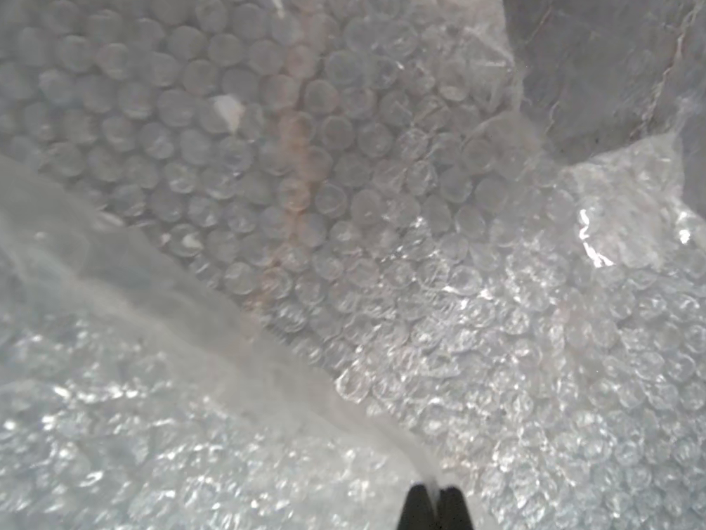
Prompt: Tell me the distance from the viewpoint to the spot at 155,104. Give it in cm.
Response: 14.3 centimetres

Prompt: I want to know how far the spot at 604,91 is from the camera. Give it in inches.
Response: 5.1 inches

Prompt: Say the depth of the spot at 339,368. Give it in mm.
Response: 152 millimetres

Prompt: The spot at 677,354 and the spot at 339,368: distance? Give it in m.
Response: 0.111 metres

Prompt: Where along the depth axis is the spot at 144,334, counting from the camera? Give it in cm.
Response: 15.4 centimetres

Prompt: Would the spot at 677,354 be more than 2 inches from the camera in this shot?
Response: yes

